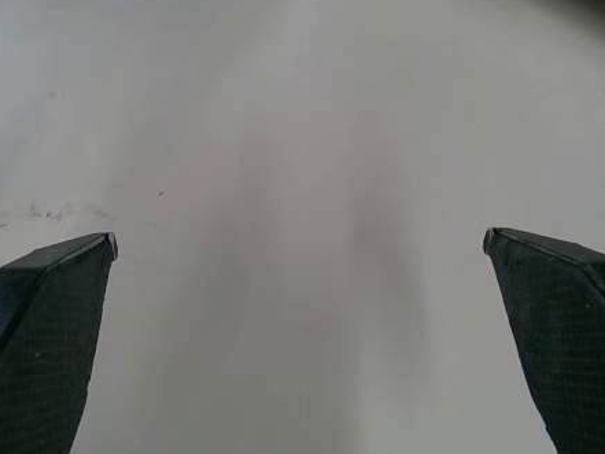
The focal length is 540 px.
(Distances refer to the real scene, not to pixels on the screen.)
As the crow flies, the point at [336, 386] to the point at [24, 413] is 99 millimetres.
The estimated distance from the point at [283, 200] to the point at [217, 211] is 24 millimetres.
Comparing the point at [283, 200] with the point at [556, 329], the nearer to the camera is the point at [556, 329].
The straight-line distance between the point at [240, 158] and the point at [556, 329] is 139 millimetres.
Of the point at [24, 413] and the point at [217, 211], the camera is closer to the point at [24, 413].
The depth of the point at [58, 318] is 75 millimetres.
